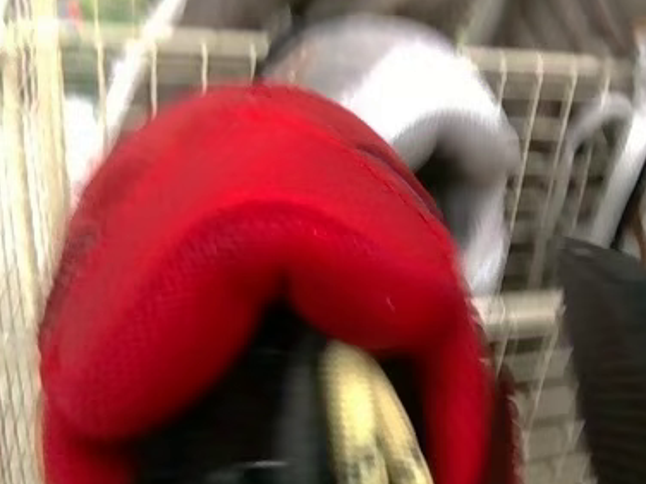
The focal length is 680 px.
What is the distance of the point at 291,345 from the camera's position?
0.067 metres

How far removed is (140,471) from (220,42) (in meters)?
0.133

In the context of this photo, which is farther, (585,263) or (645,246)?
(645,246)

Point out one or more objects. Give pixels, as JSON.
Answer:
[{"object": "yellow lace", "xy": [365, 481]}]

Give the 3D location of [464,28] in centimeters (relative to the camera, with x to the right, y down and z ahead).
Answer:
(4.4, -6.7, 20.5)

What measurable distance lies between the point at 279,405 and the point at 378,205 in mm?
20

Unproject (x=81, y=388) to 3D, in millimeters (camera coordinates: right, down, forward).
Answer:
(-20, 12, 59)

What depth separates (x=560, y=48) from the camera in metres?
0.199

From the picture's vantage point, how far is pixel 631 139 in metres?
0.191

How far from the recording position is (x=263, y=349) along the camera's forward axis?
0.223 feet

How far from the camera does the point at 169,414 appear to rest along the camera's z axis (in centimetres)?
6.2

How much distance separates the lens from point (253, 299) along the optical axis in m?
0.059

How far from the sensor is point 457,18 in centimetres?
18.6

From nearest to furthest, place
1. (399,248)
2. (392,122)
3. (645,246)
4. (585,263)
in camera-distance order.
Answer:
1. (399,248)
2. (585,263)
3. (392,122)
4. (645,246)

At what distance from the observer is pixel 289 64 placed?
15.9 centimetres

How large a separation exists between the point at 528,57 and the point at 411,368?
155 millimetres

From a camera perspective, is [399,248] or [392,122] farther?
[392,122]

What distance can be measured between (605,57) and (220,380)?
176 millimetres
